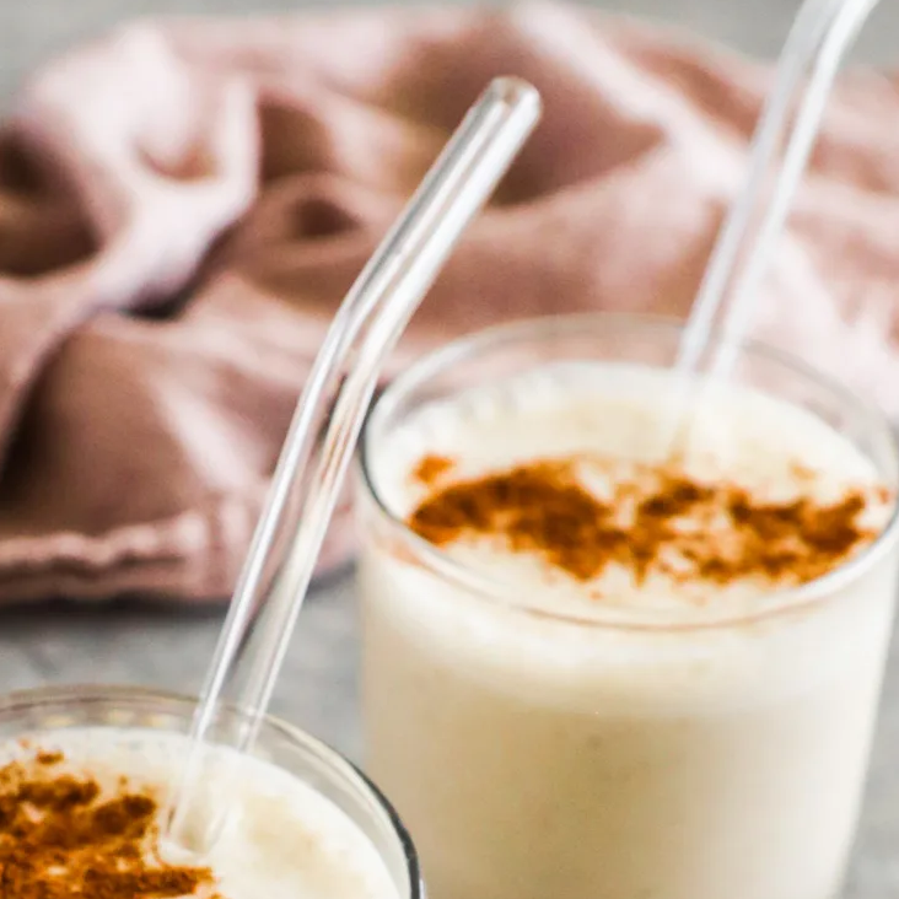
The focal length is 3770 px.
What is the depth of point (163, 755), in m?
0.51
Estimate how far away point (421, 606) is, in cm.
54.2
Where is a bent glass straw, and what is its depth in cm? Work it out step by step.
Location: (334, 437)
Endpoints: (168, 828), (506, 79)
Size in the image = sqrt((506 - 168)^2 + (828 - 79)^2) = 822 px
True size: about 11.0 cm
Distance = focal length * true size / size in the image = 3770 * 11.0 / 822 = 50.5 cm
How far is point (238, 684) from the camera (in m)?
0.50
